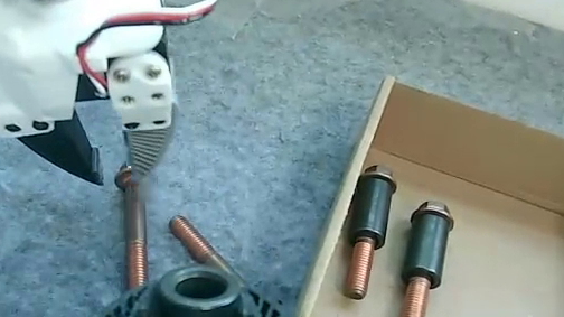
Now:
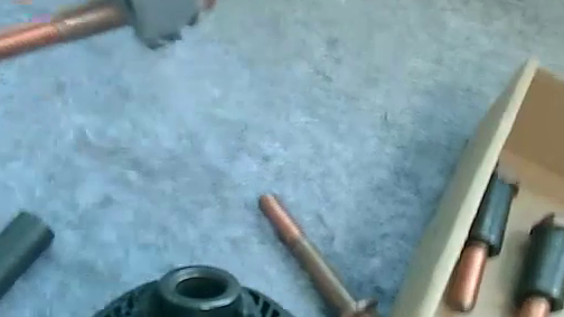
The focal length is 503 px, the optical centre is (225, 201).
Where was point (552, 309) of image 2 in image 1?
[432, 284]
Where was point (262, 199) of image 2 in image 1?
[172, 223]
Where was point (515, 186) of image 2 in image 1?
[391, 182]
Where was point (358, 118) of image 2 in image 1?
[255, 140]
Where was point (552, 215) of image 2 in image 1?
[426, 203]
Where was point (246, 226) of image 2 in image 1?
[160, 250]
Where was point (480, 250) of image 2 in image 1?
[368, 242]
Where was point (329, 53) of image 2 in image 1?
[225, 85]
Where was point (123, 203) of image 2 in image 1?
[43, 245]
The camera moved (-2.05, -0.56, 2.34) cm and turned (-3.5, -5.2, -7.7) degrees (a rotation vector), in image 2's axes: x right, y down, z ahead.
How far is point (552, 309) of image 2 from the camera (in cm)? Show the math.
Match in image 1: (432, 284)
Lens distortion: small
With the camera's turn undone = (432, 284) rotated by (3.5, 5.2, 7.7) degrees = (473, 286)
Parallax in x = 473 − 552 = -79 px
Pixels from centre = 473 − 225 = 248 px
Depth = (focal length × move right − pixels from centre × move ahead) ÷ parallax = (503 × (-2.05) − 248 × 2.34) ÷ (-79) = (-1031.15 − 580.32) ÷ (-79) = -1611.47 ÷ (-79) = 20.4 cm
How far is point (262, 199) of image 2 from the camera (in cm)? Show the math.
Match in image 1: (172, 223)
Lens distortion: small
With the camera's turn undone = (172, 223) rotated by (3.5, 5.2, 7.7) degrees = (217, 188)
Parallax in x = 217 − 262 = -45 px
Pixels from centre = 217 − 225 = -8 px
Depth = (focal length × move right − pixels from centre × move ahead) ÷ parallax = (503 × (-2.05) − (-8) × 2.34) ÷ (-45) = (-1031.15 − (-18.72)) ÷ (-45) = -1012.43 ÷ (-45) = 22.5 cm
